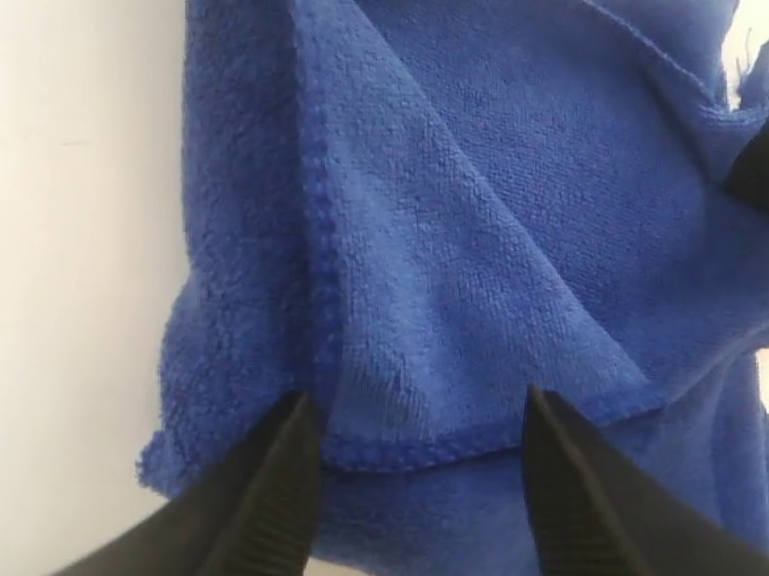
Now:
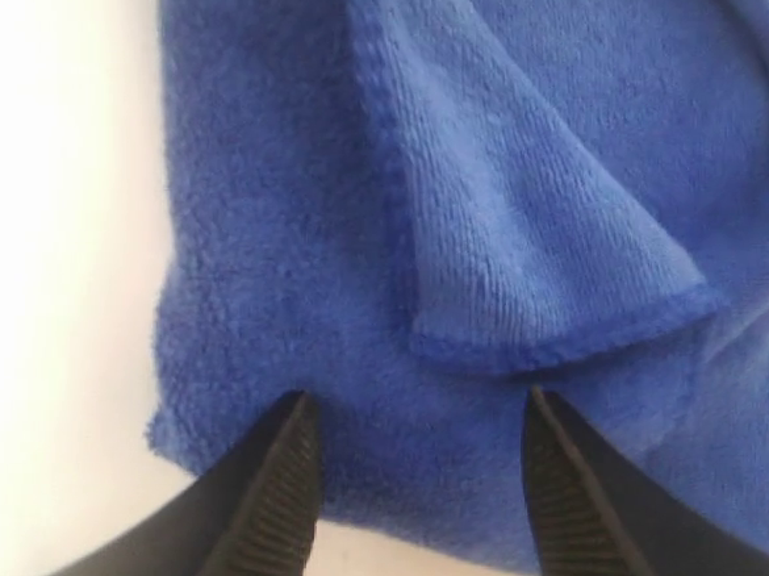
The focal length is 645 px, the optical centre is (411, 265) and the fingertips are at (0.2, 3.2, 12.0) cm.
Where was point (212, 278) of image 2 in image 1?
[219, 307]
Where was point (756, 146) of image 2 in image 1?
[695, 229]
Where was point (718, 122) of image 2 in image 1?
[663, 208]
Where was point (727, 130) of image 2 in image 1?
[672, 215]
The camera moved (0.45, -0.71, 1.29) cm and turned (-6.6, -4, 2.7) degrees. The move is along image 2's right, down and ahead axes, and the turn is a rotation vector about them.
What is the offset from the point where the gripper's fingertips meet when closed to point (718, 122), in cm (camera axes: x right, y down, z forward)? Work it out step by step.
Match in image 1: (663, 208)
Lens distortion: small, but the shift is too small to rely on once the turn is undone
Depth ≈ 17.3 cm
Right of the camera = (x - centre x) × depth / focal length = (718 - 411) × 17.3 / 645 = 8.2 cm
Down from the camera = (y - centre y) × depth / focal length = (122 - 265) × 17.3 / 645 = -3.8 cm
From the fingertips = (right, down, depth) - fingertips = (8.2, -3.8, 17.3) - (0.2, 3.2, 12.0) = (8.0, -7.0, 5.3) cm
Between the fingers? no
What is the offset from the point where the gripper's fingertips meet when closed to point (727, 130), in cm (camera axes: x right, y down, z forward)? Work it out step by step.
Match in image 1: (672, 215)
Lens distortion: small, but the shift is too small to rely on once the turn is undone
Depth ≈ 17.4 cm
Right of the camera = (x - centre x) × depth / focal length = (727 - 411) × 17.4 / 645 = 8.5 cm
Down from the camera = (y - centre y) × depth / focal length = (130 - 265) × 17.4 / 645 = -3.6 cm
From the fingertips = (right, down, depth) - fingertips = (8.5, -3.6, 17.4) - (0.2, 3.2, 12.0) = (8.3, -6.8, 5.4) cm
Between the fingers? no
